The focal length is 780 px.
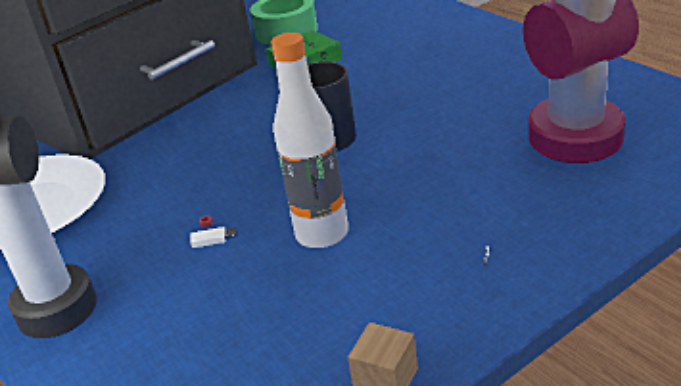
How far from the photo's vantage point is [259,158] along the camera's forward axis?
1010 millimetres

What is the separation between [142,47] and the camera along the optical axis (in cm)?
105.7

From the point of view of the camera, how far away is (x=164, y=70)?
3.448 feet

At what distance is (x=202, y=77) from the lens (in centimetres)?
115.1

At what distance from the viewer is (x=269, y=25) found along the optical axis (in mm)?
1278

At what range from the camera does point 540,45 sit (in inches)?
34.09

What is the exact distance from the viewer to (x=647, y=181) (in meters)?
0.862

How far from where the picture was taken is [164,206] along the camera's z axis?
0.949 m

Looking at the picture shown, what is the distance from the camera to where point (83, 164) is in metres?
1.023
